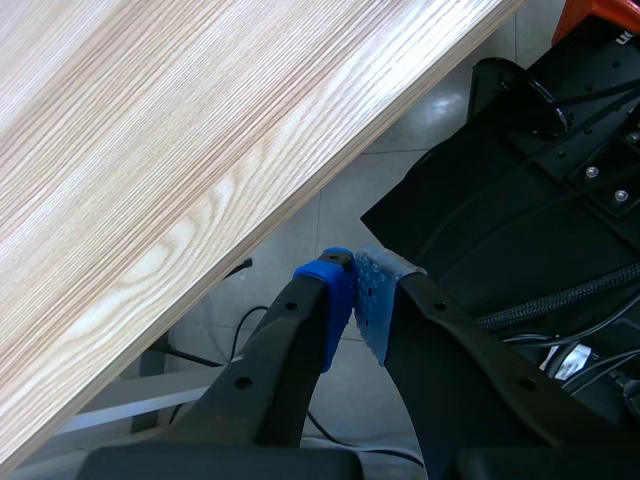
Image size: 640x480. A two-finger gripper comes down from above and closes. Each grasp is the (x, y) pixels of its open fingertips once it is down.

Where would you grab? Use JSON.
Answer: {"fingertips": [[497, 106], [539, 76]]}

